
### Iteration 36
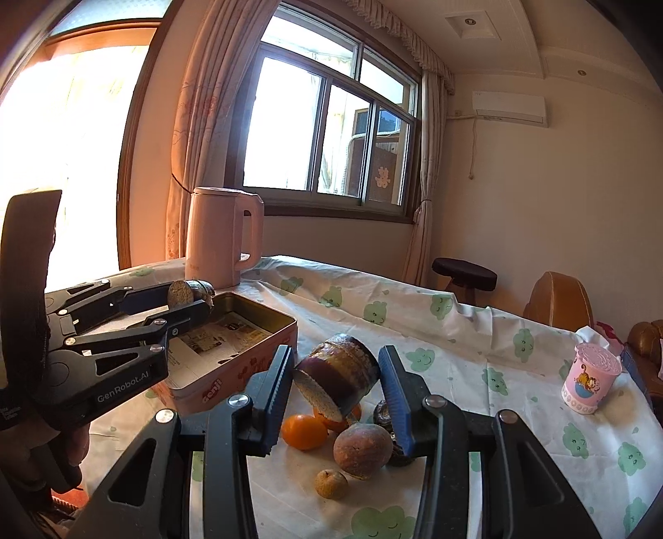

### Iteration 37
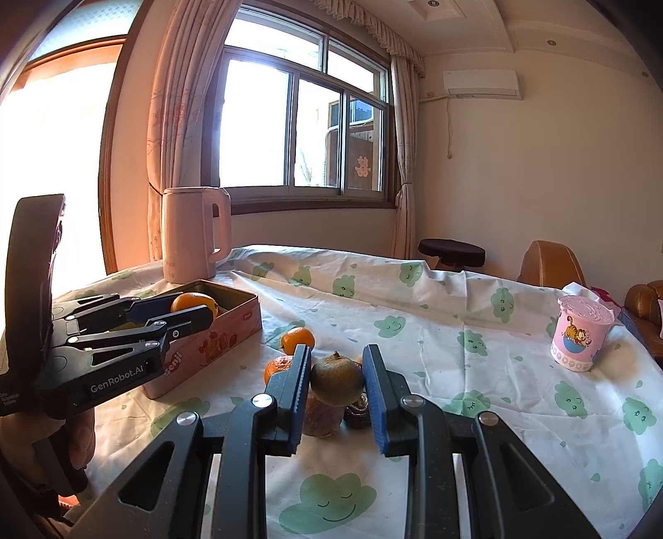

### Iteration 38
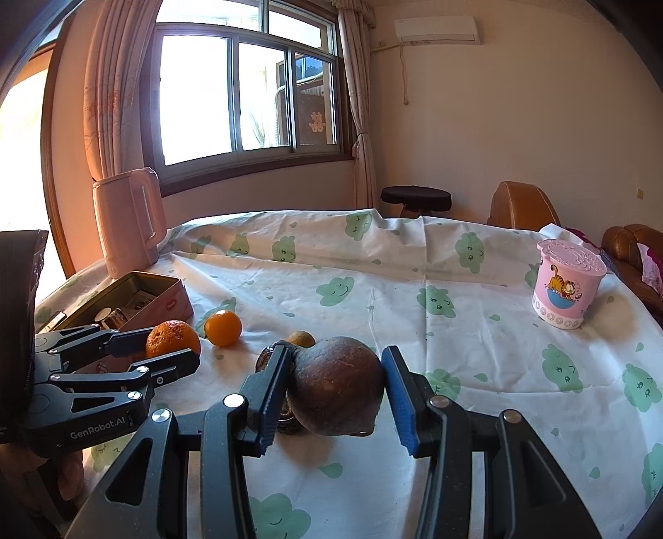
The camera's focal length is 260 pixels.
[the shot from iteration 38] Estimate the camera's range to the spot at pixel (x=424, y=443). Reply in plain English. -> Around 0.06m.
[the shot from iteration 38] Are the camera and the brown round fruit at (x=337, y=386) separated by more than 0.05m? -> yes
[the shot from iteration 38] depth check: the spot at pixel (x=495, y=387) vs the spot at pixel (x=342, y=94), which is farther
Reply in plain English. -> That would be the spot at pixel (x=342, y=94).
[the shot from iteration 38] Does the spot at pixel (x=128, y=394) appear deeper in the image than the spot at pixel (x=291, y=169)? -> no
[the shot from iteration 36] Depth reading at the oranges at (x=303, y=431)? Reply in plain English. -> The oranges at (x=303, y=431) sits about 0.19m away.
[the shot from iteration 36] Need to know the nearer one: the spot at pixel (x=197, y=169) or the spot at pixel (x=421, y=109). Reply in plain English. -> Closer: the spot at pixel (x=197, y=169)
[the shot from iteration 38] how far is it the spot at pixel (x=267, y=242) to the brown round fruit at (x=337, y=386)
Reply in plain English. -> Just about 0.35m.
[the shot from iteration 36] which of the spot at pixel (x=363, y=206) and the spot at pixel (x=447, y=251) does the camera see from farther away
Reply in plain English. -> That would be the spot at pixel (x=447, y=251).
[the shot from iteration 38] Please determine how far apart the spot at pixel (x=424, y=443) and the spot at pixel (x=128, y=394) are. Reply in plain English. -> That's roughly 0.13m.
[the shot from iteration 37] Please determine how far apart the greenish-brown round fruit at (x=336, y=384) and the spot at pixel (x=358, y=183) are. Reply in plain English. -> Roughly 2.22m.
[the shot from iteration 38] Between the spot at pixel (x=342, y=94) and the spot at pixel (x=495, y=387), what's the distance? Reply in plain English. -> Just about 2.49m.
